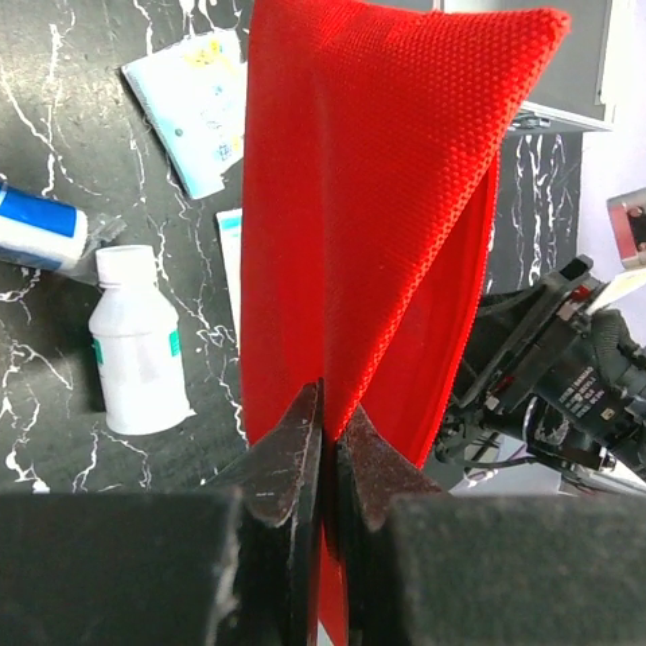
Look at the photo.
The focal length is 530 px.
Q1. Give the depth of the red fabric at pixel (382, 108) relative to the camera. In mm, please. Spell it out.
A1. Ninety-two millimetres

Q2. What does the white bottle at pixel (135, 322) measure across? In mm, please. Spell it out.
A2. Forty-three millimetres

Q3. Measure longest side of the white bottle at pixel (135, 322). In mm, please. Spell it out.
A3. One hundred millimetres

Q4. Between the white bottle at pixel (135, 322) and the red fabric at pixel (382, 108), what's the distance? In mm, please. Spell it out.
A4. Two hundred seventeen millimetres

